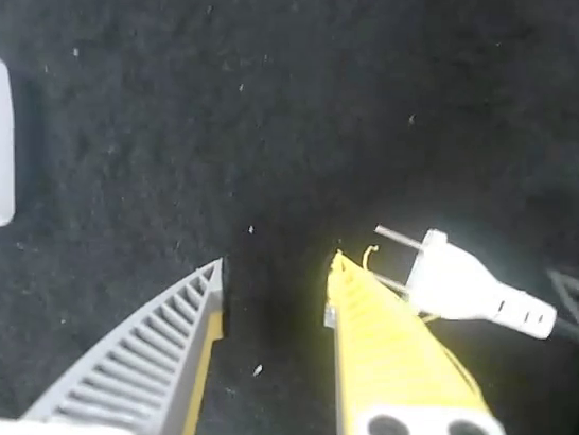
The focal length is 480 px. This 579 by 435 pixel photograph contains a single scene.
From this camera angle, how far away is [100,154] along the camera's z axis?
0.463 ft

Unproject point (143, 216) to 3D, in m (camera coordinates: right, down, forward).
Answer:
(-0.043, 0.000, 0.140)

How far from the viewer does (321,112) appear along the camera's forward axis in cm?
14.5

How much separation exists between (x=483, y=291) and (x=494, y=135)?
0.047 metres

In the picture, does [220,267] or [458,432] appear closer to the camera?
[458,432]

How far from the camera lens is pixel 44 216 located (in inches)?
5.46

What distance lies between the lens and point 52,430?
6.9cm

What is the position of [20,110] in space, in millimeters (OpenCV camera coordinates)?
(-80, -32, 141)

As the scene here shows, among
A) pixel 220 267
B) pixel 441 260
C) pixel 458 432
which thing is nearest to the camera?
pixel 458 432

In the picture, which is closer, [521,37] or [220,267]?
[220,267]

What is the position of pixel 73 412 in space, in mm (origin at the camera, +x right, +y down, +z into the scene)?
(-34, 30, 75)

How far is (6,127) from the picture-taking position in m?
0.133

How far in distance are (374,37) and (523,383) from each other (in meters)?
0.110

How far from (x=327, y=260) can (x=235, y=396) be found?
0.151ft

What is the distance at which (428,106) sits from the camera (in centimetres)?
14.7

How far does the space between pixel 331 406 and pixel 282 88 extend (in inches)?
3.69

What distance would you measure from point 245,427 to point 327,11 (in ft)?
0.410

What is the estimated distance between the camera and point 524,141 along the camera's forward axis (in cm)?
14.7

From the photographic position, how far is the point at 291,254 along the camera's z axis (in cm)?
14.1

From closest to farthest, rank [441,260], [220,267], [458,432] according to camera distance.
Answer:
[458,432] < [220,267] < [441,260]

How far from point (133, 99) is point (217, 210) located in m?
0.042

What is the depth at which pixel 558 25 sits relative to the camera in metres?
0.151

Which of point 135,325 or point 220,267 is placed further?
point 220,267
